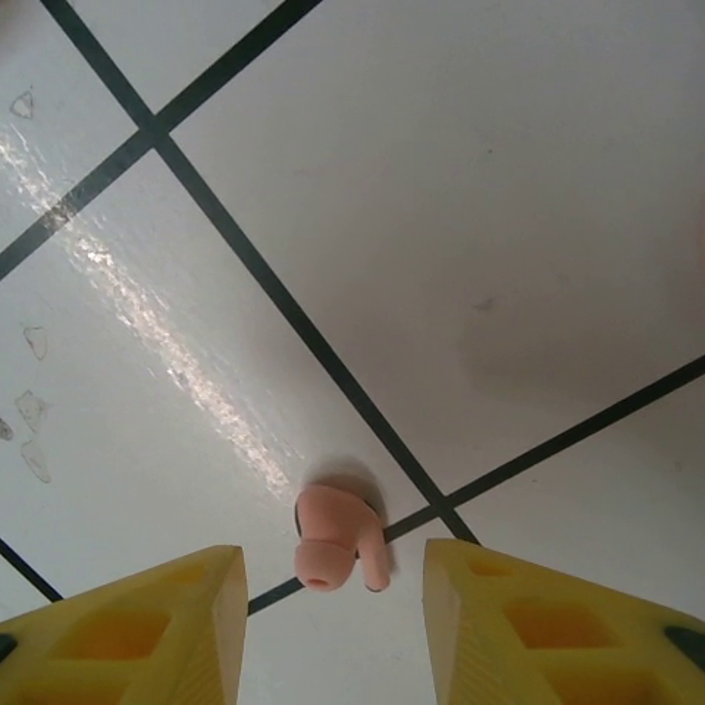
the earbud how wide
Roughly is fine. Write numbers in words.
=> Two centimetres
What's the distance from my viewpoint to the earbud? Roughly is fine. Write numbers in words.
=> Twelve centimetres
